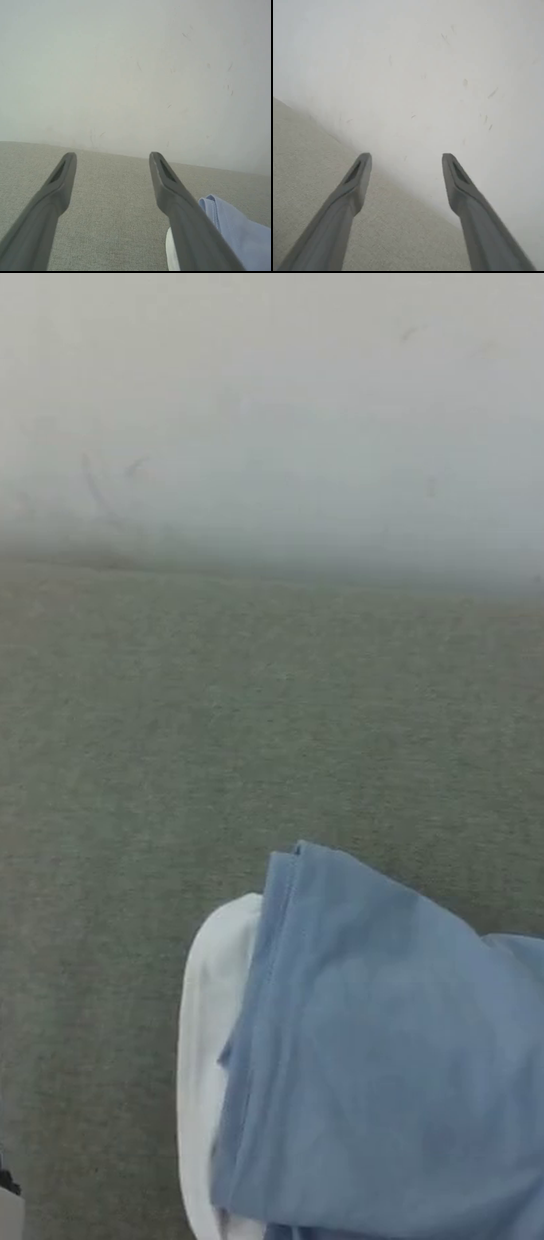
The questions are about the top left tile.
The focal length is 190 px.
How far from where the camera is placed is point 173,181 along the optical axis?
0.278 ft

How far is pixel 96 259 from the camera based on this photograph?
0.722 feet

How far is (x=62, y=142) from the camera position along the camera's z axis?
0.645 m

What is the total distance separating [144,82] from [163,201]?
0.521 metres

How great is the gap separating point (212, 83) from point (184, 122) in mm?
146

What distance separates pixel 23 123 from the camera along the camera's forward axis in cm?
61.0

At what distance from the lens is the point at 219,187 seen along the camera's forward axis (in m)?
0.416

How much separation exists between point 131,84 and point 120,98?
0.057m

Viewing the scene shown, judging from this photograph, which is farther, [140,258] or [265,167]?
[265,167]

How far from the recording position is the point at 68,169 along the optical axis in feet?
0.284

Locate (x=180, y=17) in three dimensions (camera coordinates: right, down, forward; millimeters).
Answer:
(121, -319, 498)

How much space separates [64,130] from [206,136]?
1.604ft

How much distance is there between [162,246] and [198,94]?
0.464 m

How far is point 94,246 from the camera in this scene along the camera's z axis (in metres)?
0.233

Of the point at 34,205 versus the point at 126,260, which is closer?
the point at 34,205

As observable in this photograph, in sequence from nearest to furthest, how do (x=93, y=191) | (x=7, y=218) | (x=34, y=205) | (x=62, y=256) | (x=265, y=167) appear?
1. (x=34, y=205)
2. (x=62, y=256)
3. (x=7, y=218)
4. (x=93, y=191)
5. (x=265, y=167)

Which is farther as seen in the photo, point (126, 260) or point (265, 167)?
point (265, 167)

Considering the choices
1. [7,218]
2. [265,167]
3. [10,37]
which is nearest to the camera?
[7,218]

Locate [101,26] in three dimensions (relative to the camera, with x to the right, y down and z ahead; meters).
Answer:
(-0.093, -0.301, 0.498)

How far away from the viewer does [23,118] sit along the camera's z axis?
601 millimetres

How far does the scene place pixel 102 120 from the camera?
2.015 ft

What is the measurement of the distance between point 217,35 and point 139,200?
0.489 m

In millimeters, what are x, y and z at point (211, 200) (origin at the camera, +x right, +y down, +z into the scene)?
(101, 88, 261)
